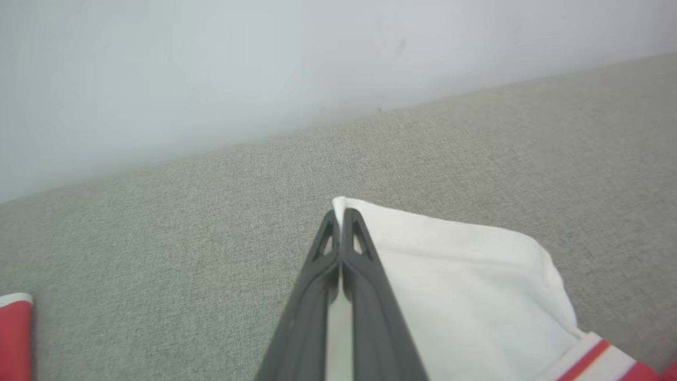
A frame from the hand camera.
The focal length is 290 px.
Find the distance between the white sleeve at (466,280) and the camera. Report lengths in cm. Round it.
15 cm

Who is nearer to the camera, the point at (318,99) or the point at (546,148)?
The point at (546,148)

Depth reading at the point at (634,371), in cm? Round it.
11 cm

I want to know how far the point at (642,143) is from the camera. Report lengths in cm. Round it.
21 cm

